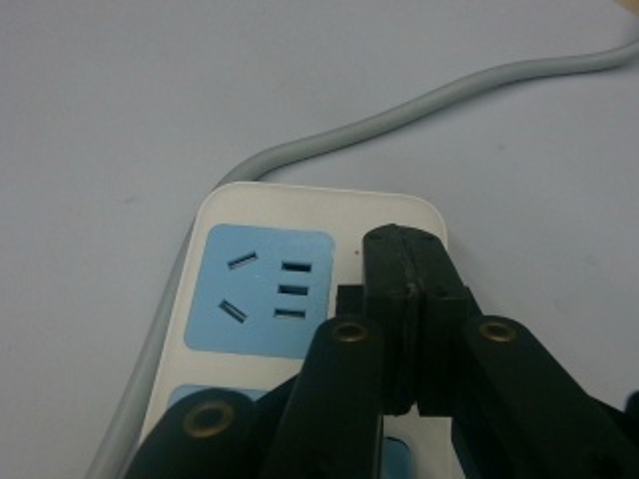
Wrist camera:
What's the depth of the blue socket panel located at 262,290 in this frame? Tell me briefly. From the lens, the blue socket panel located at 262,290 is about 111 millimetres away.
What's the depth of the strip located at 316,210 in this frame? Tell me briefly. From the lens, the strip located at 316,210 is about 119 millimetres away.
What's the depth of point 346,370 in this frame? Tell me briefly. From the lens, point 346,370 is about 62 millimetres away.
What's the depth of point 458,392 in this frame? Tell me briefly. From the lens, point 458,392 is about 70 millimetres away.
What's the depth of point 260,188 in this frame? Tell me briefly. From the lens, point 260,188 is about 122 millimetres away.
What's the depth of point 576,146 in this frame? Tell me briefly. From the lens, point 576,146 is about 157 millimetres away.
